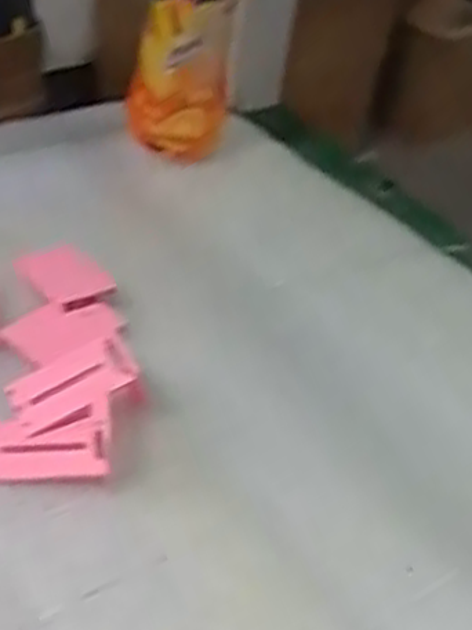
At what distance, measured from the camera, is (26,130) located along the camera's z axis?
2.239 ft

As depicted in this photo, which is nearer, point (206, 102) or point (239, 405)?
point (239, 405)

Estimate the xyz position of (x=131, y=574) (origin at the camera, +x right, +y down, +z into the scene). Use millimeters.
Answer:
(-41, 103, 385)

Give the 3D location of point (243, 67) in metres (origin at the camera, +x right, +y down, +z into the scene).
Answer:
(0.005, -0.178, 0.704)

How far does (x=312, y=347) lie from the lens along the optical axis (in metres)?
0.523

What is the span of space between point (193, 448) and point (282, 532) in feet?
0.184

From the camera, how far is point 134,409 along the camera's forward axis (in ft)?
1.486

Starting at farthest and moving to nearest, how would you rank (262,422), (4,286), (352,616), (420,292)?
(420,292) → (4,286) → (262,422) → (352,616)

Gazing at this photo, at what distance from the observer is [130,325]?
499mm

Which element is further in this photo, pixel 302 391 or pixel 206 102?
pixel 206 102

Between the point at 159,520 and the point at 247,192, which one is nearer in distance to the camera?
the point at 159,520

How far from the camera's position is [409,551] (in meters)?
0.420

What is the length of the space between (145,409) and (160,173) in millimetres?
241

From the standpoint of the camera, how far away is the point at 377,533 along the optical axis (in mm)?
427

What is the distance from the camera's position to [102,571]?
384 mm

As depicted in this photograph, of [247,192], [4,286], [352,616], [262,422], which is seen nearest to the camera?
[352,616]

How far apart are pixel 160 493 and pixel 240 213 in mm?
251

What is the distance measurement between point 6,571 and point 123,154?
343 mm

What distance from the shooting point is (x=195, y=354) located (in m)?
0.493

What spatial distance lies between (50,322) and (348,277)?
18.5 centimetres

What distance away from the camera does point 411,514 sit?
43.9cm

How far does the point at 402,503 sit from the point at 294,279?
0.168 m

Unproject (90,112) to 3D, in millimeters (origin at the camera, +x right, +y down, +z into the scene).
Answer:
(-107, -148, 711)
